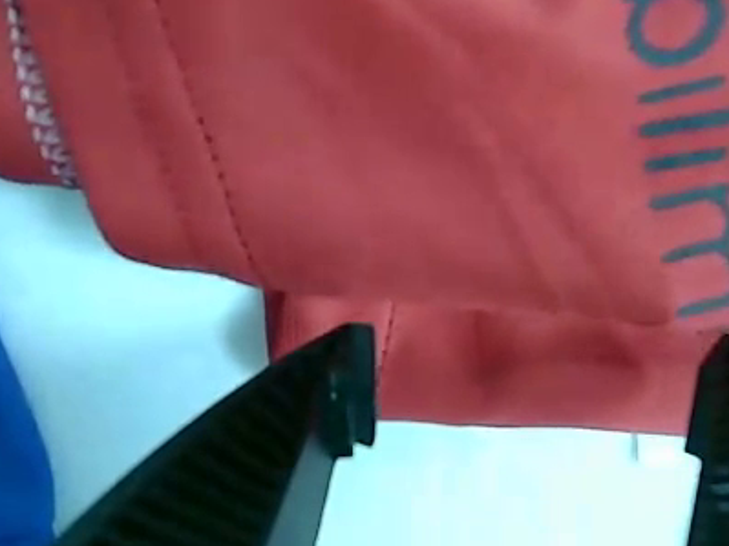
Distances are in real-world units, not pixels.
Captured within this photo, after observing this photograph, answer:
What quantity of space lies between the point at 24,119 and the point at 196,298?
4.1 cm

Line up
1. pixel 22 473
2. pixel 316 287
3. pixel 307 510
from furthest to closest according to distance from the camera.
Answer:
pixel 22 473, pixel 316 287, pixel 307 510

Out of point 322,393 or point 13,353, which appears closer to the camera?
point 322,393

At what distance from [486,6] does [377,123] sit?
0.073ft

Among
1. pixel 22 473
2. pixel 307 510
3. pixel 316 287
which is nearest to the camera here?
pixel 307 510

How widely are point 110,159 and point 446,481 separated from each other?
0.088 m

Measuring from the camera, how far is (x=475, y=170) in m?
0.122

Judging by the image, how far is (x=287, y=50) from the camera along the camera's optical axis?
113mm

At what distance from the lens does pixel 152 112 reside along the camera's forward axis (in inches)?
4.53

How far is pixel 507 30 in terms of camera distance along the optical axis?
0.114 metres

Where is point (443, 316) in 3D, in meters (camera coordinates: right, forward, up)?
(0.014, 0.145, -0.008)

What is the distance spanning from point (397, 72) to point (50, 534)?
0.365 feet

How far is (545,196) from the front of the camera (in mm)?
125

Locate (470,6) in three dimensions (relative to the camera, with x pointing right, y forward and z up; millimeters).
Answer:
(15, 112, 37)

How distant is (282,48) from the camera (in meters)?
0.113

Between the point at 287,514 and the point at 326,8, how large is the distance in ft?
0.215

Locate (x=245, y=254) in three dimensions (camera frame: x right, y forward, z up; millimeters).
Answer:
(-18, 124, 3)

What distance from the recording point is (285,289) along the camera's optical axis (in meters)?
0.130

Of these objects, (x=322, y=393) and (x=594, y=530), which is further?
(x=594, y=530)

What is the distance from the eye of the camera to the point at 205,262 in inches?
4.91

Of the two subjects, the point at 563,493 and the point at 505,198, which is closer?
the point at 505,198

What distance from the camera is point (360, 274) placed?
12.8 cm

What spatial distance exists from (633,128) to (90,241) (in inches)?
3.50
